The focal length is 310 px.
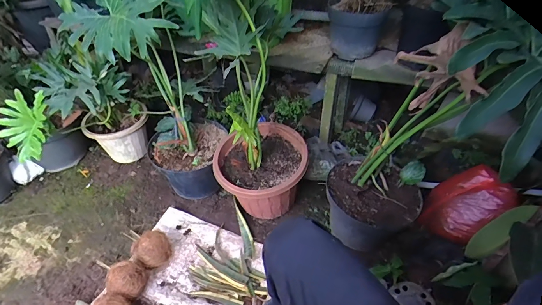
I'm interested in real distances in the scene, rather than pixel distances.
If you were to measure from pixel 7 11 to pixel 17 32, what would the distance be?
0.323 feet

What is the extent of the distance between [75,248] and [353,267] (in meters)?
0.93

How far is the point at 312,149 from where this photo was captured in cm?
114.7

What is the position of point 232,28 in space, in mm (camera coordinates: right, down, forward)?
(-96, -309, 778)

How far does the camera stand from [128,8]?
0.74m

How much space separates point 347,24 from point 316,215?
2.056ft

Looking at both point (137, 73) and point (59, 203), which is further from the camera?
point (137, 73)

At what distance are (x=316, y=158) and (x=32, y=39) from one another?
58.15 inches

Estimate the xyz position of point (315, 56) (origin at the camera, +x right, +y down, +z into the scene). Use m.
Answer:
(0.150, -0.322, 1.040)

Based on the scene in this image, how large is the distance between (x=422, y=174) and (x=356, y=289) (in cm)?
59.5

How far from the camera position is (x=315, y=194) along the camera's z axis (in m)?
1.15

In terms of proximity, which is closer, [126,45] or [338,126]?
[126,45]

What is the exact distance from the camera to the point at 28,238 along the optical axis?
39.59 inches

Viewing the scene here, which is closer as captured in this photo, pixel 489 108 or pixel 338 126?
pixel 489 108

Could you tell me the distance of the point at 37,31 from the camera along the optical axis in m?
1.45

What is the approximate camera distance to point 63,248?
3.209 feet

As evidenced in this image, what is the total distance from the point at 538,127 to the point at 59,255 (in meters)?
1.21

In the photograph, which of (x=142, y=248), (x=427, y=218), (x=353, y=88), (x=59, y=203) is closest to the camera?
(x=142, y=248)

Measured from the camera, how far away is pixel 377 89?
1.40 m

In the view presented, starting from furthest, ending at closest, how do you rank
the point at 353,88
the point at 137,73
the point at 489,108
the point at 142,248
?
the point at 137,73 → the point at 353,88 → the point at 142,248 → the point at 489,108

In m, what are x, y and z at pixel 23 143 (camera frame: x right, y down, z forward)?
(-0.684, -0.024, 0.864)

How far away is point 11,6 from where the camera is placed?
1352 mm

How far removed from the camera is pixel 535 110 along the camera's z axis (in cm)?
43.1
